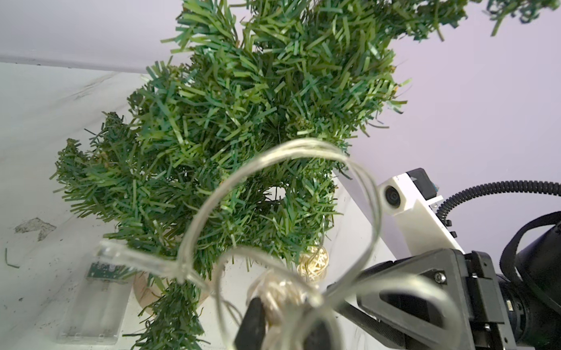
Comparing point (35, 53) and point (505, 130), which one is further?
point (505, 130)

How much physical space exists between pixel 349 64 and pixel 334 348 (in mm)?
116

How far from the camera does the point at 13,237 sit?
305 mm

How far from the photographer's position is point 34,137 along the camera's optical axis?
1.227 ft

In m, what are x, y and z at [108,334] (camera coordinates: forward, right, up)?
(0.298, -0.180, -0.155)

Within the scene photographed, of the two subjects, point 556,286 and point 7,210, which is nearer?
point 556,286

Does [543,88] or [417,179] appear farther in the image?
[543,88]

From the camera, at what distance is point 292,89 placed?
0.505ft

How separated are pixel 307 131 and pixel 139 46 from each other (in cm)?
52.9

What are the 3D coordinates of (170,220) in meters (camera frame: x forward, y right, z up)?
(0.178, -0.070, -0.027)

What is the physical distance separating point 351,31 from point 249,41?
0.05 m

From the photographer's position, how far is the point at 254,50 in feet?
0.47

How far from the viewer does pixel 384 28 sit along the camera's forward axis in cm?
12.6

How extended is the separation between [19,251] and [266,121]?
0.32m

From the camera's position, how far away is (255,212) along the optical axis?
0.18 metres

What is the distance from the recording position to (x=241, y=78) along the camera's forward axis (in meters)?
0.14

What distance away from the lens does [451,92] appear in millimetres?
558

